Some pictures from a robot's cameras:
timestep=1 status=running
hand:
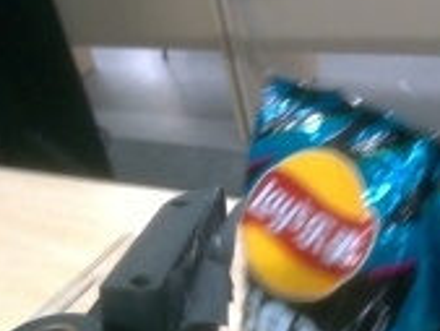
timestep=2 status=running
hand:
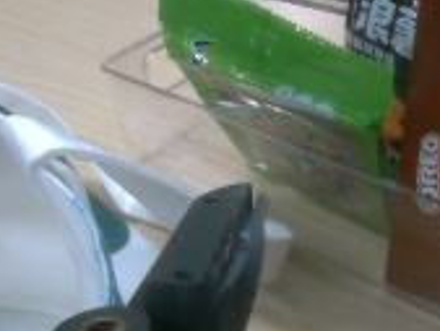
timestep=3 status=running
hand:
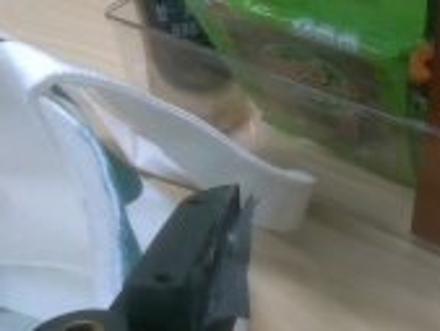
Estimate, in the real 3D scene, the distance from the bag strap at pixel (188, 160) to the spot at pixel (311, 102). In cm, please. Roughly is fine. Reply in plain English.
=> 9 cm
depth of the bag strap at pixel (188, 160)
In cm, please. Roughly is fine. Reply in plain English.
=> Around 19 cm.
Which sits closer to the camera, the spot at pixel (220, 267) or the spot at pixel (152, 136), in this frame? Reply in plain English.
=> The spot at pixel (220, 267), I think.
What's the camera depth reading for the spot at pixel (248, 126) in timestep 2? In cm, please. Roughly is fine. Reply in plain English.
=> Its depth is about 28 cm.
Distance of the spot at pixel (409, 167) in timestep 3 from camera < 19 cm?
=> No
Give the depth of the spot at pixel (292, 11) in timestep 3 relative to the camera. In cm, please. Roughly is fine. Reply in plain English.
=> 21 cm, roughly.
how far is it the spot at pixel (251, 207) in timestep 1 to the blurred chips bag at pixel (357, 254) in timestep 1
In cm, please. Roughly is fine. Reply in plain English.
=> About 5 cm.
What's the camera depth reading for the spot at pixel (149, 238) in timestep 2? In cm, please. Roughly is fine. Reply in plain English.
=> Around 34 cm.
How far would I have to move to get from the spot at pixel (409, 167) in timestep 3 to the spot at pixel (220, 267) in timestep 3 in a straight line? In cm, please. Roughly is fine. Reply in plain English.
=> Best guess: 19 cm.
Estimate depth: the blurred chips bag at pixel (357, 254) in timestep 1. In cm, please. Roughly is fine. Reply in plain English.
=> Depth: 19 cm.
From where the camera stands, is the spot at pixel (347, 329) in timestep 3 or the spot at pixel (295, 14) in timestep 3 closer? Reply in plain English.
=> The spot at pixel (295, 14) in timestep 3, I think.
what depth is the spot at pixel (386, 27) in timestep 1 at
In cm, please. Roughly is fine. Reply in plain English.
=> Around 152 cm.
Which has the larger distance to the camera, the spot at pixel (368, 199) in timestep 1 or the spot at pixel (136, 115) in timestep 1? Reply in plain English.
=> The more distant is the spot at pixel (136, 115) in timestep 1.
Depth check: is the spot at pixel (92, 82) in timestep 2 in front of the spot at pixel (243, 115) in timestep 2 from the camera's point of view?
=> No
